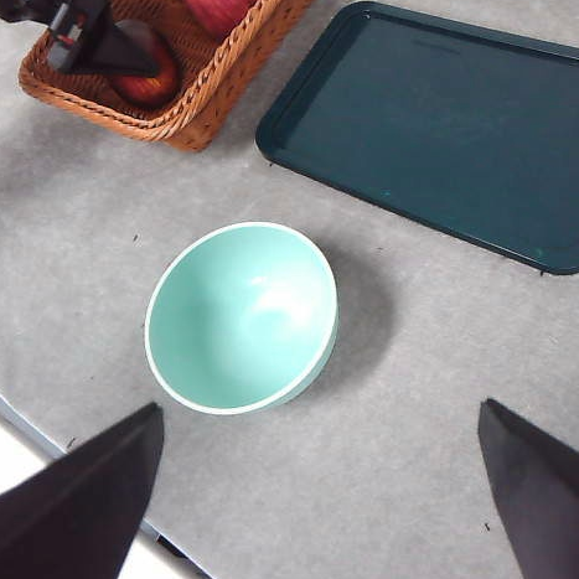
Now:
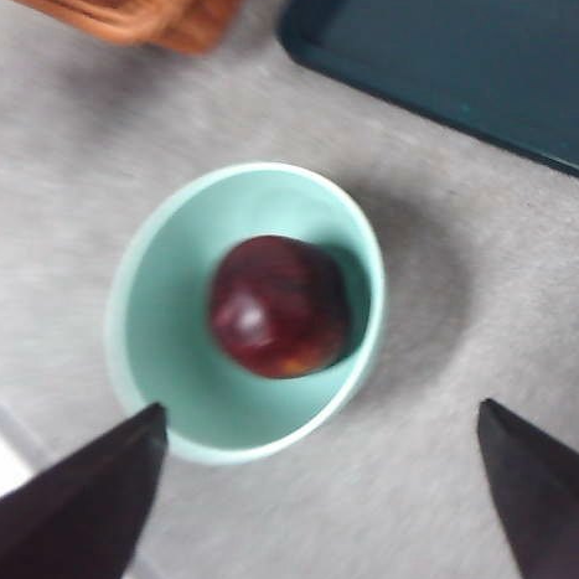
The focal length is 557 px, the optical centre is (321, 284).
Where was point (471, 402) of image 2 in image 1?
[396, 385]
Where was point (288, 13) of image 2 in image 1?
[263, 126]
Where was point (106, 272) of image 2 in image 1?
[119, 309]
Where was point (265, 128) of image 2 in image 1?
[247, 204]
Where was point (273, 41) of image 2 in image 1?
[250, 144]
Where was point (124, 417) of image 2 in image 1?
[136, 417]
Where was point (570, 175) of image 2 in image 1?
[455, 236]
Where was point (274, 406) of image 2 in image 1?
[259, 392]
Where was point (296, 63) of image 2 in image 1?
[268, 160]
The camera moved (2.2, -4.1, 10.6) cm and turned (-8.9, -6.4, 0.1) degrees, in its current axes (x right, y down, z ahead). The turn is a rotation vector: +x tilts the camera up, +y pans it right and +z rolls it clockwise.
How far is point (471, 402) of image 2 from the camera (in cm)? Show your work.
Same point in image 1: (396, 385)
Lens distortion: small
Corrected for the turn = (396, 385) rotated by (8.9, 6.4, -0.1) degrees = (459, 298)
Parallax in y = 298 - 402 = -104 px
Pixels from centre = 298 - 284 = 14 px
Depth = (focal length * move down - pixels from centre * move ahead) / parallax = (557 * (-4.1) - 14 * 10.6) / (-104) = (-2283.7 - 148.4) / (-104) = -2432.1 / (-104) = 23.4 cm
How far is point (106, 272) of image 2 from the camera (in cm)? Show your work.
Same point in image 1: (119, 309)
Lens distortion: small
Corrected for the turn = (119, 309) rotated by (8.9, 6.4, -0.1) degrees = (186, 223)
Parallax in x = 186 - 106 = 80 px
Pixels from centre = 186 - 321 = -135 px
Depth = (focal length * move right - pixels from centre * move ahead) / parallax = (557 * 2.2 - (-135) * 10.6) / 80 = (1225.4 - (-1431)) / 80 = 2656.4 / 80 = 33.2 cm
